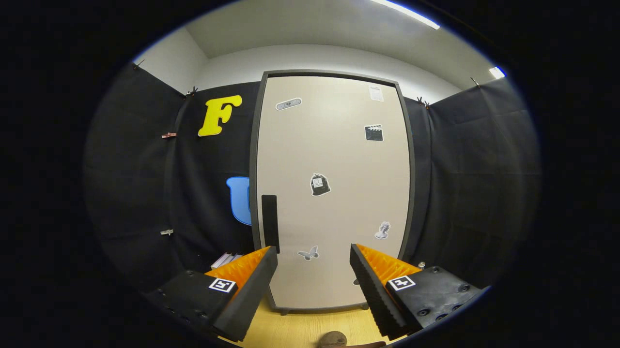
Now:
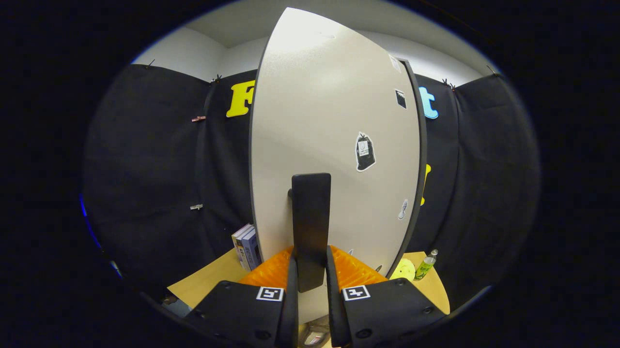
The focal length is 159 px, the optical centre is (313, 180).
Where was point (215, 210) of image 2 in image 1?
[187, 237]
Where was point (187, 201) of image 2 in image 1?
[157, 225]
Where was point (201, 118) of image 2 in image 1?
[172, 135]
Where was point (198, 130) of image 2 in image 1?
[167, 148]
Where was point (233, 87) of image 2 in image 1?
[208, 102]
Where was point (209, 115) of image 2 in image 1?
[179, 132]
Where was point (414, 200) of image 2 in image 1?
[406, 220]
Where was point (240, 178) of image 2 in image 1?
[211, 204]
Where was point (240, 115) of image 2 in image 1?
[212, 135]
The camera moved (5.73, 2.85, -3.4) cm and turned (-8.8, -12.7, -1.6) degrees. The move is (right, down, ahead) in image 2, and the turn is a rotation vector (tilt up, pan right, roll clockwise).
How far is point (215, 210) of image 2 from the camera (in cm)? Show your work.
Same point in image 1: (187, 237)
Lens distortion: too large to triangulate
Depth by eye ~ 95.3 cm
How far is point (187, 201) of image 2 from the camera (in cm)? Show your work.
Same point in image 1: (157, 225)
Lens distortion: too large to triangulate
Depth by eye ~ 80.4 cm
